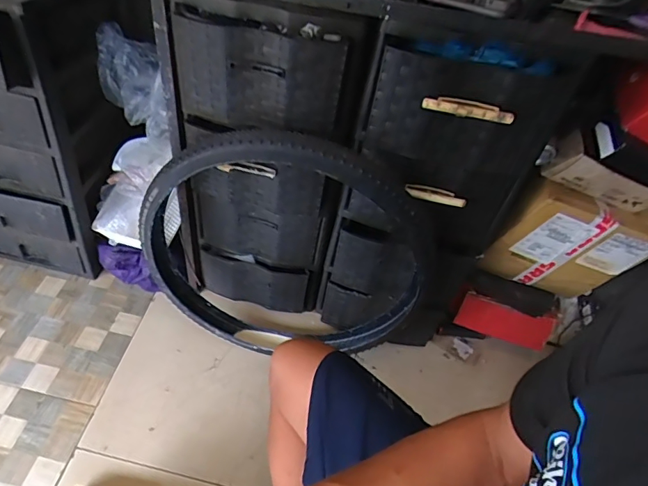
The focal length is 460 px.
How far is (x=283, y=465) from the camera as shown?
2.473 ft

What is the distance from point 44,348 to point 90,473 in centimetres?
36.9

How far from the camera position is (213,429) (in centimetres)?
107.9

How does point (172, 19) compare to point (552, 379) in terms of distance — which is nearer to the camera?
point (552, 379)

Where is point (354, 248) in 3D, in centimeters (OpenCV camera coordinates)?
(6.8, 1.4, 105.5)

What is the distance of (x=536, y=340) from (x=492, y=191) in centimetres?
57.9

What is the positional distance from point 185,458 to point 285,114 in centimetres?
79.4

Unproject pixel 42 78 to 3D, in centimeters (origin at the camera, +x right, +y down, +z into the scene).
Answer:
(-58.5, -34.2, 90.6)

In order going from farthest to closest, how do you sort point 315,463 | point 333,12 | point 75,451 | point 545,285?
point 545,285 → point 75,451 → point 333,12 → point 315,463

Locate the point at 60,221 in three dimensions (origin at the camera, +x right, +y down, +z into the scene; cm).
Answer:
(-69.7, -5.8, 115.8)

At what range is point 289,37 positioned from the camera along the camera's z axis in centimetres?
74.0

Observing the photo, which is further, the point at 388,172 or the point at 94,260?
the point at 94,260

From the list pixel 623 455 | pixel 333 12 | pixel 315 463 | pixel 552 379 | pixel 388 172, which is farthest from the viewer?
pixel 388 172

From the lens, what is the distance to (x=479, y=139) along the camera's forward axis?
31.27 inches

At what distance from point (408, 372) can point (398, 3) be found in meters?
0.925

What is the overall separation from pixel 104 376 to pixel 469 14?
3.674 feet

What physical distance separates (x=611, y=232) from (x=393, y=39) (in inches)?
23.82

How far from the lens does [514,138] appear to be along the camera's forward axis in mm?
786

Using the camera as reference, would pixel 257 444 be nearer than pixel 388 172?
No

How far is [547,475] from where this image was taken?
0.291 metres

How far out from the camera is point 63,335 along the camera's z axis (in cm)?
119.2

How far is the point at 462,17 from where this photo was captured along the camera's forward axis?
0.690 meters

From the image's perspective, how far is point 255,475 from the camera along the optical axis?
3.408 ft
